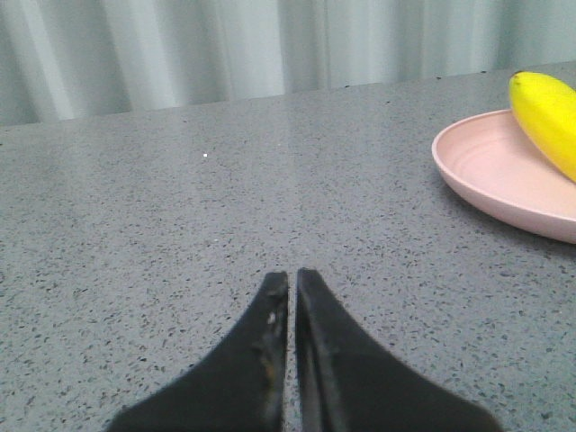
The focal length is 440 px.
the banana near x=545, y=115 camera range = 0.30 metres.
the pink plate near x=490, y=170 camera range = 0.33 metres.
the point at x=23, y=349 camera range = 0.21 metres.
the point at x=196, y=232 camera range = 0.30 metres.
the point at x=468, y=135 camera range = 0.35 metres.
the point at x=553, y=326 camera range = 0.19 metres.
